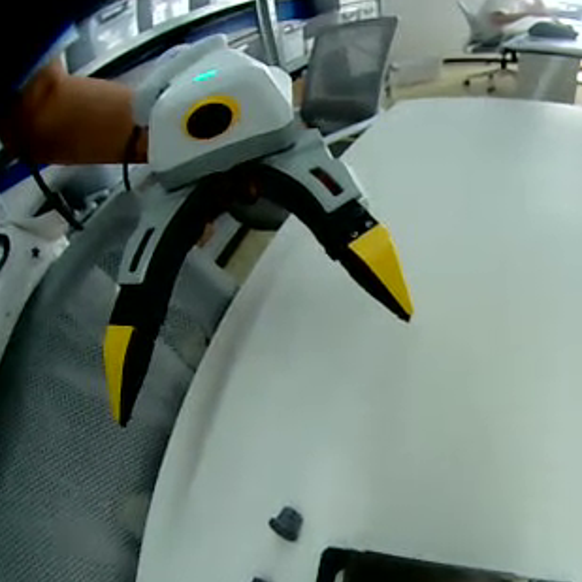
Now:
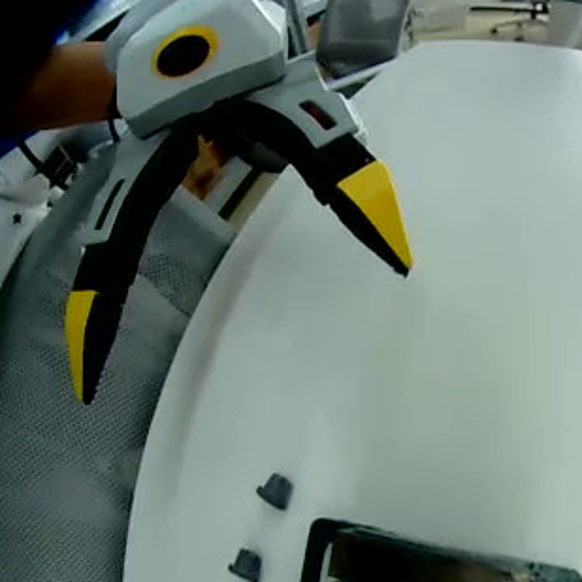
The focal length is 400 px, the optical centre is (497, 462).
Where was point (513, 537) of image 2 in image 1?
[512, 555]
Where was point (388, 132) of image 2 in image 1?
[381, 187]
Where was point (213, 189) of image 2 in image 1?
[210, 238]
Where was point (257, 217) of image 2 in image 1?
[260, 268]
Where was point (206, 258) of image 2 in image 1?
[208, 309]
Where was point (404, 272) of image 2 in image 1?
[405, 318]
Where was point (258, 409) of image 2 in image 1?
[268, 446]
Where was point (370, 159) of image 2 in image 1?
[373, 222]
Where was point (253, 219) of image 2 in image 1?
[257, 270]
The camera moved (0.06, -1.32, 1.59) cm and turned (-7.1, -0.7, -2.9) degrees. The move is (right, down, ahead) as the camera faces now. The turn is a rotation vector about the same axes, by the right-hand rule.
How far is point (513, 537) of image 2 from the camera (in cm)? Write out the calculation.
Same point in image 1: (512, 555)
Lens distortion: small
With the camera's turn undone = (512, 555) rotated by (7.1, 0.7, 2.9) degrees = (513, 505)
Disparity in y = 505 - 537 = -32 px
Pixels from centre = 505 - 462 = 43 px
Depth = (focal length · move down - pixels from centre · move ahead) / disparity = (400 · (-1.32) - 43 · 1.59) / (-32) = (-528 - 68.37) / (-32) = -596.37 / (-32) = 18.6 cm
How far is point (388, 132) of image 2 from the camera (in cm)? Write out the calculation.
Same point in image 1: (381, 187)
Lens distortion: too large to triangulate
Depth ≈ 26.2 cm
